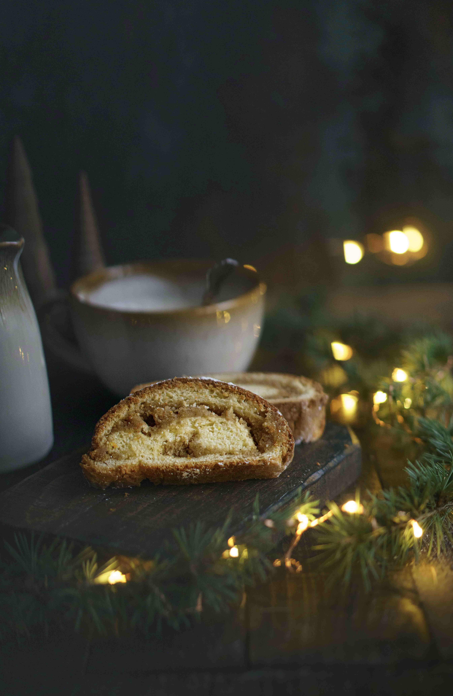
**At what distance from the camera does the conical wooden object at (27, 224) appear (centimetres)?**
58.2 cm

